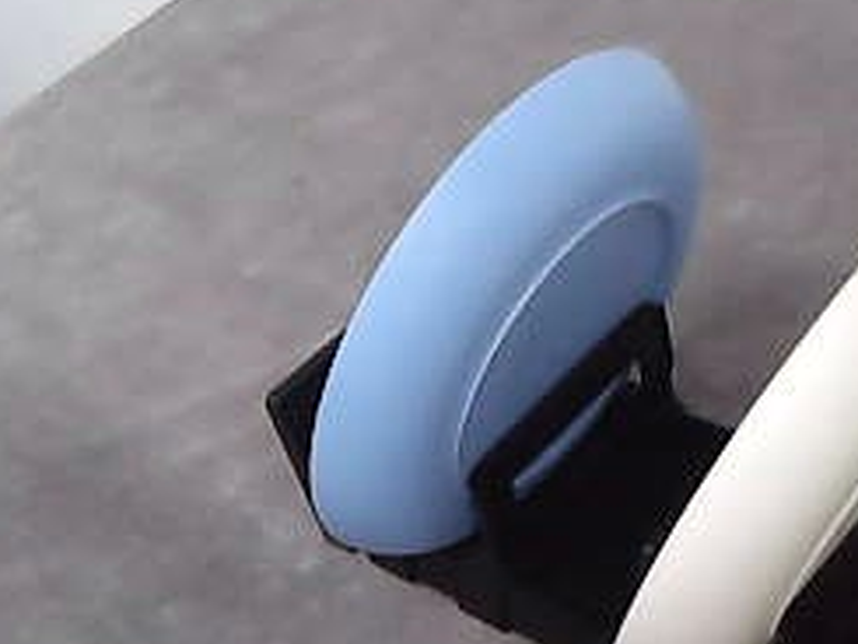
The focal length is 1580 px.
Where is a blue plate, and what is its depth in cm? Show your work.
Position in the image: (555, 225)
Edge pixels: (320, 515), (678, 88)
Apparent span = √((678 − 320)² + (515 − 88)²) = 557 px
Actual span ≈ 18.5 cm
Distance from the camera = focal length × actual span ÷ apparent span = 1580 × 18.5 ÷ 557 = 52.5 cm
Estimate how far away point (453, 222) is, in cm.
46.7
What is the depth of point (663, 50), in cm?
86.5
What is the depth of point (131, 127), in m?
0.97
